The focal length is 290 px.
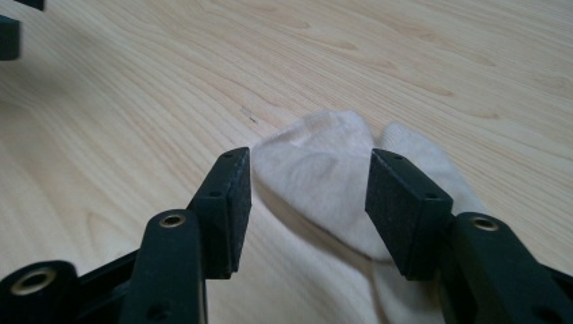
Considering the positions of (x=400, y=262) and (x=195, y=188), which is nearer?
(x=400, y=262)

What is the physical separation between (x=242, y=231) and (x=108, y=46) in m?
0.237

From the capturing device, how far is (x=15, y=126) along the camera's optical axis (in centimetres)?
19.1

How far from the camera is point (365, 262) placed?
0.466 feet

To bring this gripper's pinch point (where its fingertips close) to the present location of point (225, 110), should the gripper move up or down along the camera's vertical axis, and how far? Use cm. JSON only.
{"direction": "up", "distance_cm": 4.2}

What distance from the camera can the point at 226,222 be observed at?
0.240 ft

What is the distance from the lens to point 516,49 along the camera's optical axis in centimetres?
24.8

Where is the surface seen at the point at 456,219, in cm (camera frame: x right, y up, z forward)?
(4.0, -1.4, 7.0)

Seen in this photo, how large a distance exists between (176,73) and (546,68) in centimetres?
29.2

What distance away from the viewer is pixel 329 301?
0.433 ft

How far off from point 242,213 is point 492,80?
232 millimetres

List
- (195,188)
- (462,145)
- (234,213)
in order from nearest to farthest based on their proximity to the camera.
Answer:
(234,213) < (195,188) < (462,145)

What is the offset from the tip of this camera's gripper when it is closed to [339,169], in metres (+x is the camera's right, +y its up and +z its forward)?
(0.020, 0.002, 0.045)

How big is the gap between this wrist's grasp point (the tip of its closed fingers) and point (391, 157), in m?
0.031

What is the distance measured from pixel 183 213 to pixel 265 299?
0.263ft

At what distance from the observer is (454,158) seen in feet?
0.590

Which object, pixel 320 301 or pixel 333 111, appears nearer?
pixel 320 301

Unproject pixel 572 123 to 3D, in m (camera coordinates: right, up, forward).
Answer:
(0.195, 0.026, 0.199)

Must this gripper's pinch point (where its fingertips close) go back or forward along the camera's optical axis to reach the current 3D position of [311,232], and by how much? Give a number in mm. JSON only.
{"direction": "forward", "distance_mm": 38}

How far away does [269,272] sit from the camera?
0.139m

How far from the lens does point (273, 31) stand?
257 mm

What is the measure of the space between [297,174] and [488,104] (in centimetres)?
15.6

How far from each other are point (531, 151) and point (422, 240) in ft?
0.540

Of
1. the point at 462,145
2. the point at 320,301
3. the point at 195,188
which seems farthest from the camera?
the point at 462,145

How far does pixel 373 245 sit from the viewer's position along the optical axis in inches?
5.38

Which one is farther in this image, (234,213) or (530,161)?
(530,161)

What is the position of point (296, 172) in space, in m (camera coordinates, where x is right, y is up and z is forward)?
(0.006, -0.006, 0.157)
